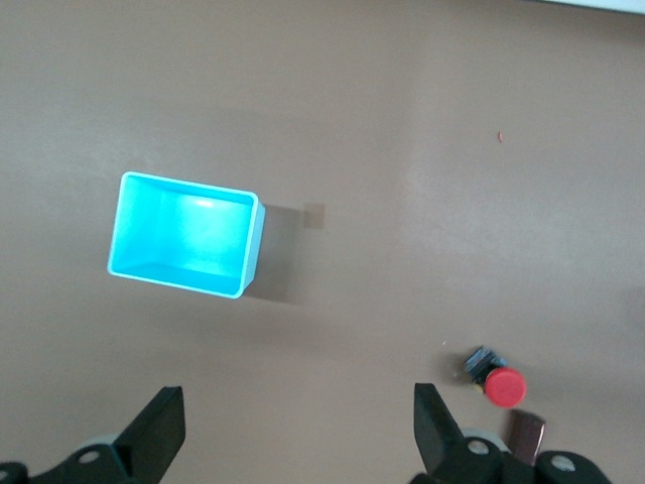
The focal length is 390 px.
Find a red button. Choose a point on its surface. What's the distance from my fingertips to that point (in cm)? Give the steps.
Where the fingertips would meet: pixel (301, 394), depth ≈ 16.4 cm
Red button: pixel (505, 387), depth ≈ 38.0 cm
Forward = object depth - fingertip depth = 38.0 - 16.4 = 21.6 cm
Right of the fingertips ≈ 18.7 cm
Down from the fingertips ≈ 7.6 cm
Total distance = √(forward² + right² + down²) = √(21.6² + 18.7² + 7.6²) = 29.6 cm
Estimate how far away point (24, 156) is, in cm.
48.1
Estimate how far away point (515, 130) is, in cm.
44.3
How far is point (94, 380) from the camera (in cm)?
48.2
